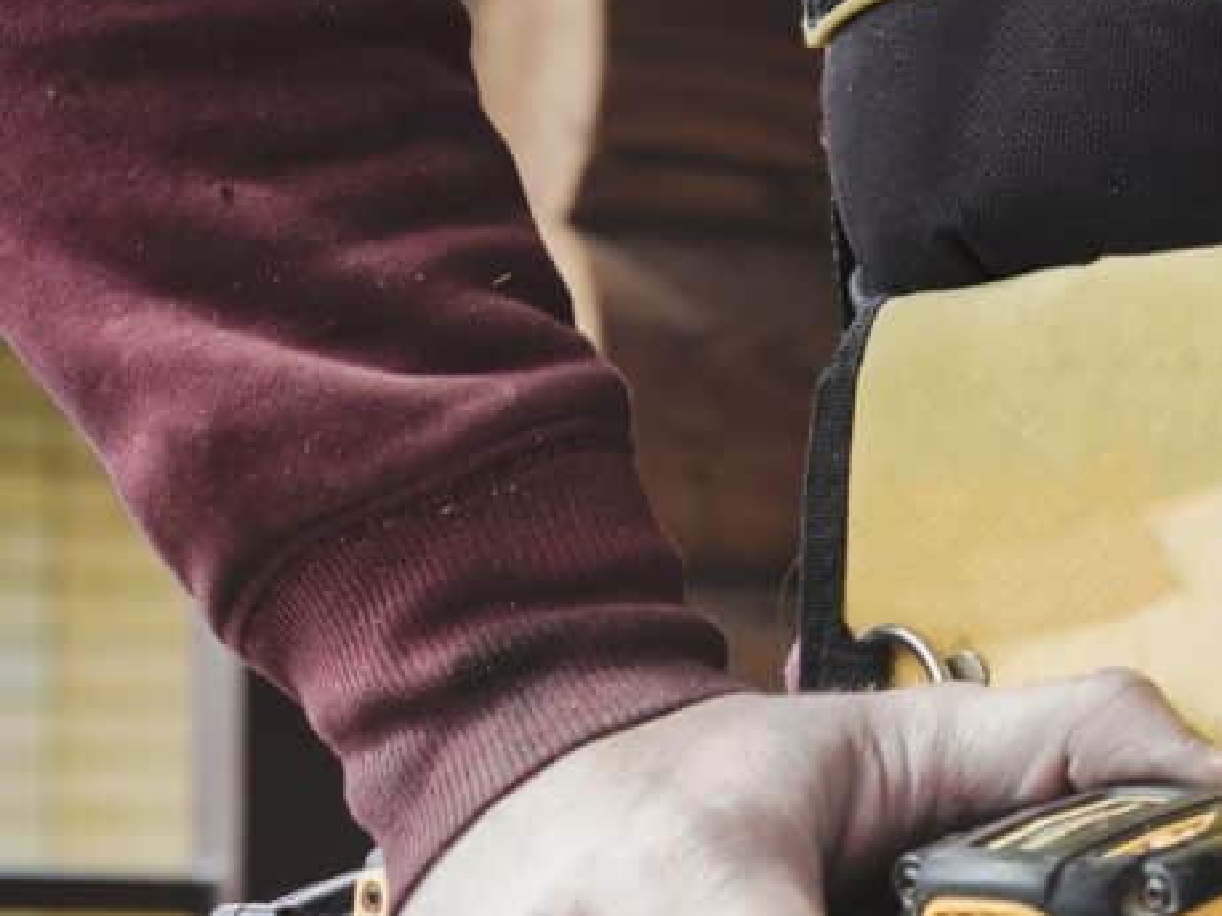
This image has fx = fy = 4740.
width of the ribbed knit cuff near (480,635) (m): 0.07
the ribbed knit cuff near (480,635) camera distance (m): 0.89
